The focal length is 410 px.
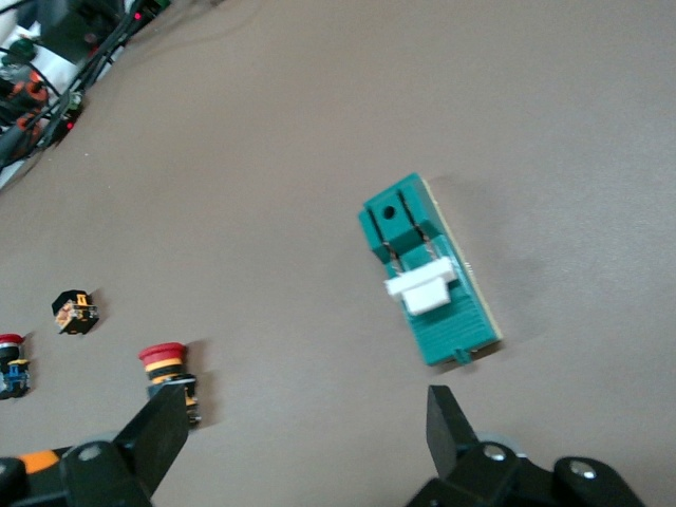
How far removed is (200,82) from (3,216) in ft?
1.53

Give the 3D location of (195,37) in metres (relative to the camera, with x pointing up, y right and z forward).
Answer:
(0.261, -0.171, 0.480)

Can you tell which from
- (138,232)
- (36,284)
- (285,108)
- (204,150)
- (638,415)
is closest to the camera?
(638,415)

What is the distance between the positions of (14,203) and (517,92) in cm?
75.1

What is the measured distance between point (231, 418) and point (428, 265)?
0.22 m

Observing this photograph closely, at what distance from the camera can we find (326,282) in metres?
0.32

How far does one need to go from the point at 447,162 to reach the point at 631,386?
0.17 meters

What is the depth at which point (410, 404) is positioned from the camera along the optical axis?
0.27 meters

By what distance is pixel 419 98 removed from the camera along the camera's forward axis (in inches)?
12.13

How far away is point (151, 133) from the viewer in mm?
488

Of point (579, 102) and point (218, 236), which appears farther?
point (218, 236)

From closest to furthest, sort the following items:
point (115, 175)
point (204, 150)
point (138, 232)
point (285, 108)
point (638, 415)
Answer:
point (638, 415), point (285, 108), point (204, 150), point (138, 232), point (115, 175)

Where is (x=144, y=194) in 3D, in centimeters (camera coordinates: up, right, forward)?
(7.3, -22.8, 47.1)

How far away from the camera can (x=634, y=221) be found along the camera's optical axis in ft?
0.73

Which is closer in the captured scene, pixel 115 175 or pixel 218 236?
pixel 218 236

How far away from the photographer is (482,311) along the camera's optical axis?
23.2 cm

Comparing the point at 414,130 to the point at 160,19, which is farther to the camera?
the point at 160,19

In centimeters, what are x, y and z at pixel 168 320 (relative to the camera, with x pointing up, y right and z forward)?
(-6.2, -17.2, 40.6)

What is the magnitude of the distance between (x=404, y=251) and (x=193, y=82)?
35.4 centimetres

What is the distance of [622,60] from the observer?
242mm

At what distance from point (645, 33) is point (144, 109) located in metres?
0.51

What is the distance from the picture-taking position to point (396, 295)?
0.23m

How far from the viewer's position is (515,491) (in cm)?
9.9
